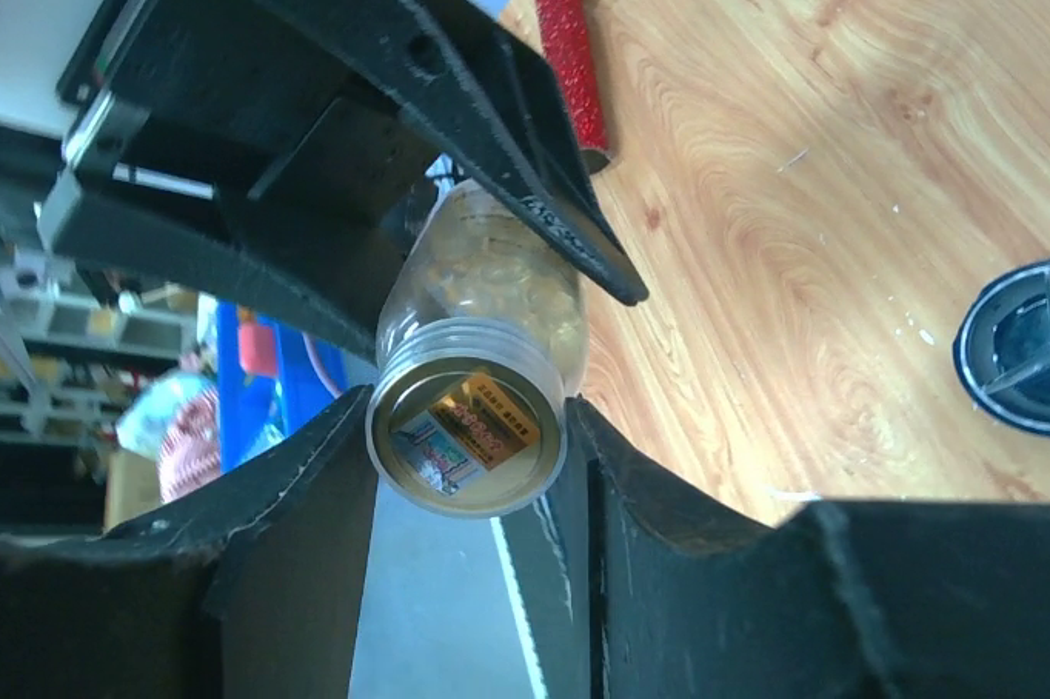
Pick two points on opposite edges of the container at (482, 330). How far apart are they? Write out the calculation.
Physical size ≈ 4.9 cm
Edge pixels: (377, 329), (583, 375)
Size in the image = √((583 - 377)² + (375 - 329)²) = 211 px
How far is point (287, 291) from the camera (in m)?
0.170
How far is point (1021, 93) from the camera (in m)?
0.308
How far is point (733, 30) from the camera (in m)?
0.447
